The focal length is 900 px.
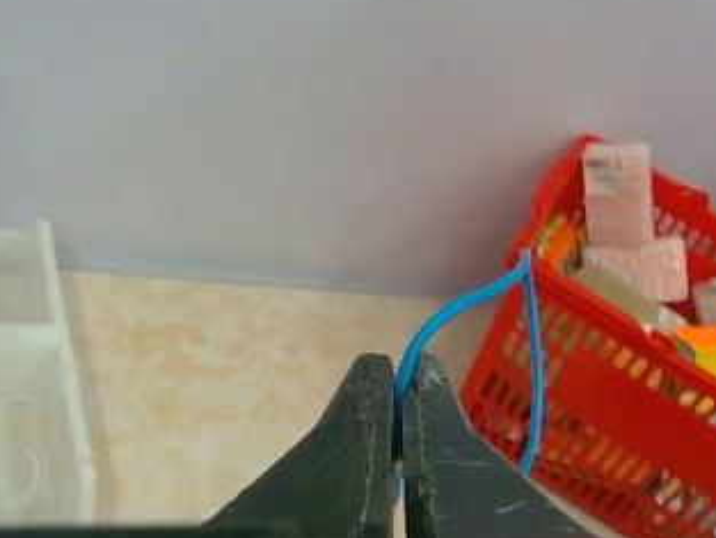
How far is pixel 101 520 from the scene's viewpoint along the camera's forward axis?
0.712 meters

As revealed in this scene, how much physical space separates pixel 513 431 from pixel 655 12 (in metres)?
0.447

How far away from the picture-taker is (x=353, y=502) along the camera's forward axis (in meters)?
0.085

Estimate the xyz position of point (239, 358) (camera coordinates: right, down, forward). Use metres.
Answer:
(-0.117, 0.088, 0.894)

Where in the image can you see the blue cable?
[536, 362]

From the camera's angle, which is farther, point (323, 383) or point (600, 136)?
point (600, 136)

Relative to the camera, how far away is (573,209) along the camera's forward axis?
1.003 meters

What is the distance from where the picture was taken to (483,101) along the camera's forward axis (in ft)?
2.996

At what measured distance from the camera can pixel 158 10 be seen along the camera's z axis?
0.752 m

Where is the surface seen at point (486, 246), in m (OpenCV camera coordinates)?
(0.153, -0.027, 1.063)

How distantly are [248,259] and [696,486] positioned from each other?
506 mm

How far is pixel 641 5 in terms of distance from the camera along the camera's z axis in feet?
2.885

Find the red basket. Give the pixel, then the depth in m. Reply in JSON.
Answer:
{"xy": [659, 420], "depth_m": 0.788}

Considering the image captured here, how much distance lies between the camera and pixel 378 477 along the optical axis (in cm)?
9.3

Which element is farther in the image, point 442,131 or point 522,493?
point 442,131

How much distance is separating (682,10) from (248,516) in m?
0.929

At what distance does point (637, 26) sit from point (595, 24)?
0.162ft

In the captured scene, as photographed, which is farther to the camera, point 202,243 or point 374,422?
point 202,243

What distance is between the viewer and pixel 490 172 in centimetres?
98.4
